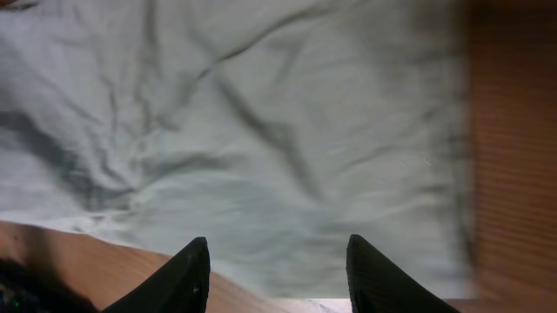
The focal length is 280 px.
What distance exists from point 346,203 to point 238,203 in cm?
9.7

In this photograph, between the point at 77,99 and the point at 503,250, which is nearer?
the point at 503,250

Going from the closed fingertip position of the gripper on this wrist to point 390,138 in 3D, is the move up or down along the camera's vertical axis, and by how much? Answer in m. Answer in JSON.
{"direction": "up", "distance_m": 0.046}

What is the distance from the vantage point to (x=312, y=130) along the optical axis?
0.217 metres

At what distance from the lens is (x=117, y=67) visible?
0.277 metres

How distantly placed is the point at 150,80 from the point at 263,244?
186mm

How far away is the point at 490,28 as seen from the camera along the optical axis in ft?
0.537

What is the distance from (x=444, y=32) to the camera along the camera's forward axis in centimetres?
17.2

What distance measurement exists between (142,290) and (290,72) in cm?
18.3

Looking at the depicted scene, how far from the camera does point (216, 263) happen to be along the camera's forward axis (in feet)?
0.931

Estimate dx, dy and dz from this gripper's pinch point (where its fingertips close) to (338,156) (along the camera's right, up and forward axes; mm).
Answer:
(47, 34, 119)

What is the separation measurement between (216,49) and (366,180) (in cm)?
15.9

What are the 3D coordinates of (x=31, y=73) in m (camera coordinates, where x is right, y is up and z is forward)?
(-0.287, 0.096, 0.328)

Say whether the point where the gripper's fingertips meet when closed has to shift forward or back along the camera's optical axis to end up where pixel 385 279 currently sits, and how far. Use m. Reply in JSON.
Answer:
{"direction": "back", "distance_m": 0.030}

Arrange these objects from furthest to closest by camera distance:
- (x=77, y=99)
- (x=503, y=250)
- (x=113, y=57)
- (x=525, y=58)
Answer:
1. (x=77, y=99)
2. (x=113, y=57)
3. (x=503, y=250)
4. (x=525, y=58)

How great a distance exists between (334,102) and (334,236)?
10.7cm

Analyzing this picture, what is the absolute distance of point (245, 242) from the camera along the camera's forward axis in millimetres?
264

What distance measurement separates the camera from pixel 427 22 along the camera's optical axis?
174 mm

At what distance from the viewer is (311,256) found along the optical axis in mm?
241

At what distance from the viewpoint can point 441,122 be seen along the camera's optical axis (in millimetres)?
183

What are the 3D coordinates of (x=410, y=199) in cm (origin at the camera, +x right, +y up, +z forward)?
(9.6, -3.2, 20.1)

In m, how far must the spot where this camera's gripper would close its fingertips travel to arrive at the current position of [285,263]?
0.170

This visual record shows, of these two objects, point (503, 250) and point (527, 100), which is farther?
point (503, 250)

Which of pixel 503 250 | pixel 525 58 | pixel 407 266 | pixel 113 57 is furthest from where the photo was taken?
pixel 113 57

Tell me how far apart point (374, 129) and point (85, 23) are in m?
0.296

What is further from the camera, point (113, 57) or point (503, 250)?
point (113, 57)

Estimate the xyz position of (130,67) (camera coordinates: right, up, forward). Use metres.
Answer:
(-0.141, 0.085, 0.271)
